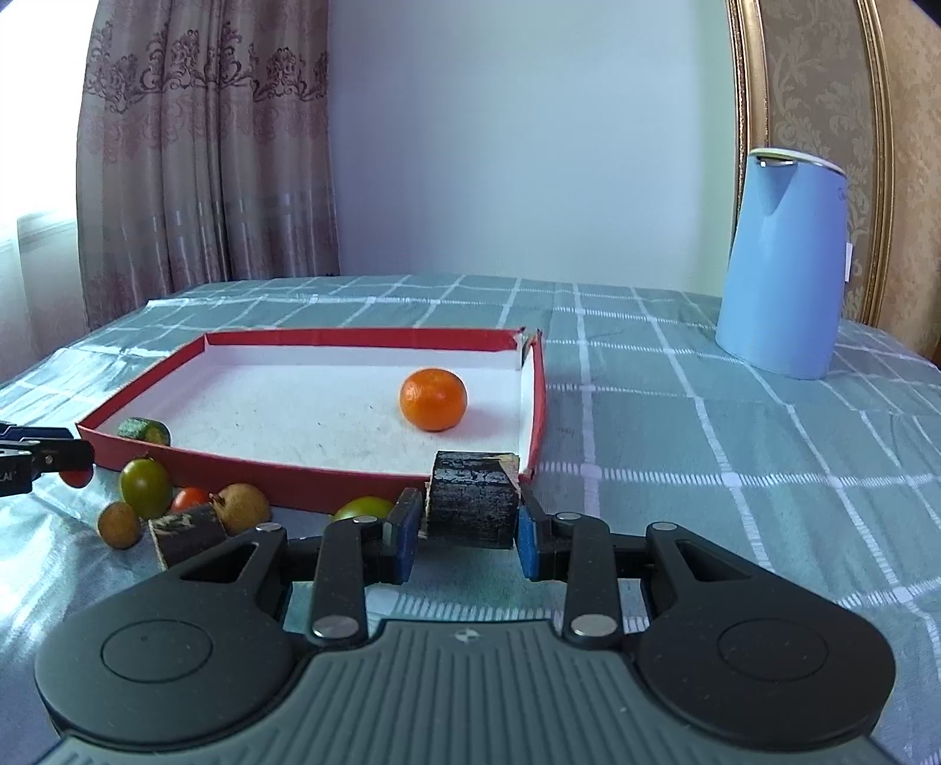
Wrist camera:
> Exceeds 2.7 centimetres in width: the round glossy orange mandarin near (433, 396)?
Yes
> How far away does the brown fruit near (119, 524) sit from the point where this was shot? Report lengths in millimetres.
Looks like 175 millimetres.
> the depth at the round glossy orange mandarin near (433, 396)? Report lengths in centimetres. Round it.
That's 27 centimetres.
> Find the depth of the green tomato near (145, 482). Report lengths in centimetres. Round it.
About 20 centimetres.
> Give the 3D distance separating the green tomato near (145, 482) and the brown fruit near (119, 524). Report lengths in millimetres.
Around 31 millimetres.
